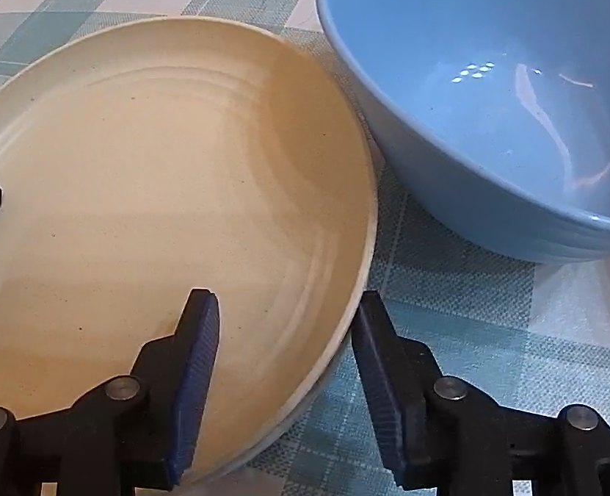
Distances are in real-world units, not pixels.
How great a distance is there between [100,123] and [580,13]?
25.1cm

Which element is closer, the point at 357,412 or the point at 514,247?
the point at 514,247

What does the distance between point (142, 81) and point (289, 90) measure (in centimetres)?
7.7

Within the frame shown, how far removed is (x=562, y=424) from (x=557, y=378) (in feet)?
0.396

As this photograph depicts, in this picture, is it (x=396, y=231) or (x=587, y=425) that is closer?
(x=587, y=425)

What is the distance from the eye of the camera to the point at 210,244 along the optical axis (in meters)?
0.169

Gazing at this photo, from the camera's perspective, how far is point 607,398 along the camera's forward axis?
6.38 inches

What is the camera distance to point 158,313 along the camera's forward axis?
0.523 ft

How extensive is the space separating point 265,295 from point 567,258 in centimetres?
10.4

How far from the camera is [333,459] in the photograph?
165 millimetres

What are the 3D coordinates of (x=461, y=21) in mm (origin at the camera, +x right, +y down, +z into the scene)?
(82, -112, 199)

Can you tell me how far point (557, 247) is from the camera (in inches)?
4.65

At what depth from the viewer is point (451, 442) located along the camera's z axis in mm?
71

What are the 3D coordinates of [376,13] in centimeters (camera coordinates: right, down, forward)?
(3.1, -9.7, 16.9)

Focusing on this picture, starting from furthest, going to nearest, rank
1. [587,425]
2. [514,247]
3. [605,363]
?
[605,363] → [514,247] → [587,425]

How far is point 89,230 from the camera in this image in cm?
17.5

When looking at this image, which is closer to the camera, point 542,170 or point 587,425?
point 587,425

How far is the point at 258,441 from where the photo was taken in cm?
11.3

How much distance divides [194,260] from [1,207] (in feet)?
0.336

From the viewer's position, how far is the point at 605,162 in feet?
0.609

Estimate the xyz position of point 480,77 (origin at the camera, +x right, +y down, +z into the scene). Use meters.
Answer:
(0.093, -0.086, 0.211)

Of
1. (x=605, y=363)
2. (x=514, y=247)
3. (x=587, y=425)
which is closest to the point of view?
(x=587, y=425)

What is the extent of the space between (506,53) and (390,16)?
7.7 centimetres
